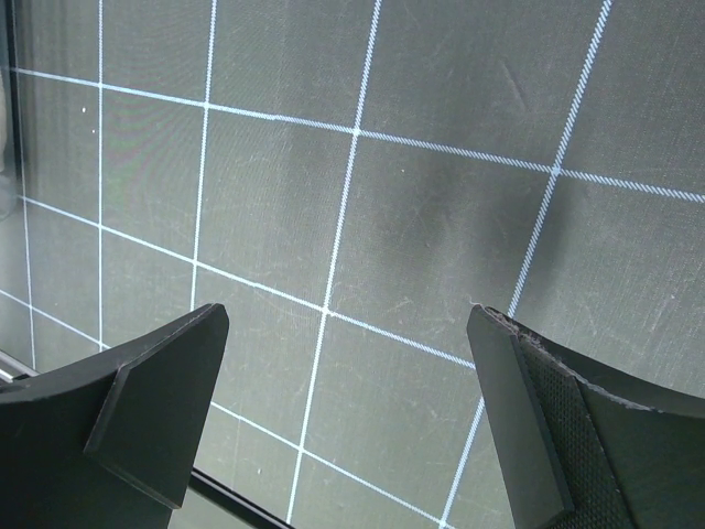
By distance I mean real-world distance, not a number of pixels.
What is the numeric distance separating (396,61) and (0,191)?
36.8 cm

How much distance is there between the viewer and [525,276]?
8.41 inches

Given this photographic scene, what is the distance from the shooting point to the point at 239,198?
282 mm

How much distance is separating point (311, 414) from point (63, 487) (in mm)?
233

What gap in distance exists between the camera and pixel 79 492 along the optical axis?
7.4cm

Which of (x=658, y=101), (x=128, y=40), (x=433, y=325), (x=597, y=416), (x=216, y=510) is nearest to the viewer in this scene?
(x=597, y=416)

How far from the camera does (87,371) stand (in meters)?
0.08

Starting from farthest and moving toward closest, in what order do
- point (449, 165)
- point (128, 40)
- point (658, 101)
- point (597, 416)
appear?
point (128, 40)
point (449, 165)
point (658, 101)
point (597, 416)

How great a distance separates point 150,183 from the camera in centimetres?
31.5

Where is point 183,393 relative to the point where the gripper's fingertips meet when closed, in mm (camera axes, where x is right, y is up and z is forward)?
(-42, -16, -36)

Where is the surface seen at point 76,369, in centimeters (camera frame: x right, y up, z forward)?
(-5.5, -2.1, 8.4)

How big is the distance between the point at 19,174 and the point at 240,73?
0.27 meters

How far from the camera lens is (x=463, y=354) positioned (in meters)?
0.24

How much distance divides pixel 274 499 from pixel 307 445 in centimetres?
6.5

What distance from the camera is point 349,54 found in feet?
0.76

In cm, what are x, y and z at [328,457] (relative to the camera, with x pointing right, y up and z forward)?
(-1.7, -13.2, 29.3)

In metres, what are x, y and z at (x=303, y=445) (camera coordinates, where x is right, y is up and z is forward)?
(-0.036, -0.127, 0.301)

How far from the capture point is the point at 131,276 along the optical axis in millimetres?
345

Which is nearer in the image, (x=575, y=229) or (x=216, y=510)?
(x=575, y=229)

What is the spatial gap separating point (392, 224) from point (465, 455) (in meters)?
0.14

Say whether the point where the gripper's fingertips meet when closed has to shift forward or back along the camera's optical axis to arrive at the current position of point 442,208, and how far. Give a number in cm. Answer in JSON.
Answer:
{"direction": "forward", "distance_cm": 7.6}

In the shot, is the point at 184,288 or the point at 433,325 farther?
the point at 184,288

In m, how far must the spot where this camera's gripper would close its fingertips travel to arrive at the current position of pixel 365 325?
0.11

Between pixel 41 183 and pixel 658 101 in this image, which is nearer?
pixel 658 101

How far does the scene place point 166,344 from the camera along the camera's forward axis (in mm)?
102

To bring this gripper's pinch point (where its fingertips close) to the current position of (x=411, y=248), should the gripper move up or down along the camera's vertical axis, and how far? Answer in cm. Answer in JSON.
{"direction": "up", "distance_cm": 2.6}

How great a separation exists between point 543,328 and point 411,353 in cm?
7.4
